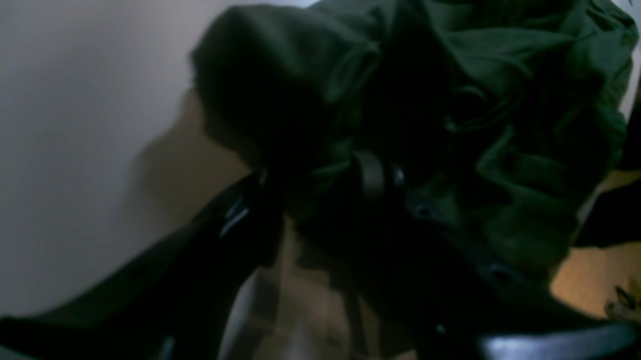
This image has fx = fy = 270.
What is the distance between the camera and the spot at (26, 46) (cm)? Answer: 11.5 cm
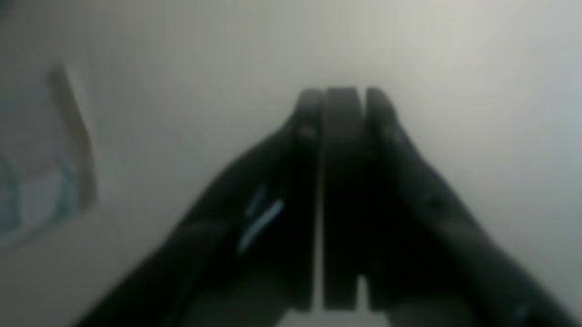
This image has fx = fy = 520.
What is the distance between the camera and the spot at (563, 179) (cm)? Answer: 24.8 cm
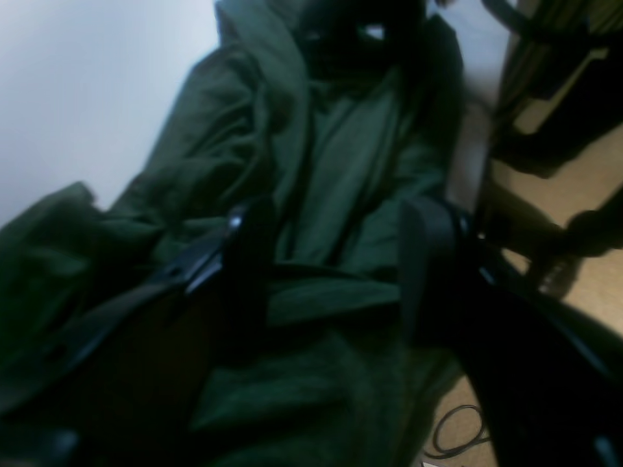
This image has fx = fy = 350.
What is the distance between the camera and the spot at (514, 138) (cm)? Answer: 107.0 cm
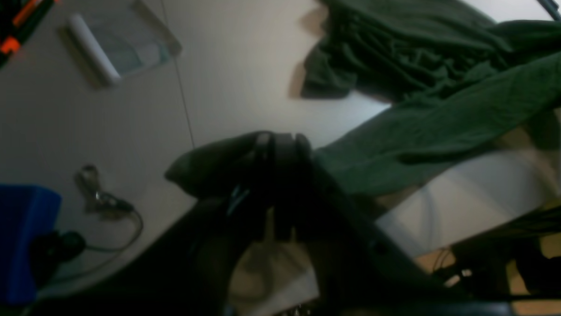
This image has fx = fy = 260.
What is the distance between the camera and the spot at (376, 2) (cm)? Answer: 43.2 cm
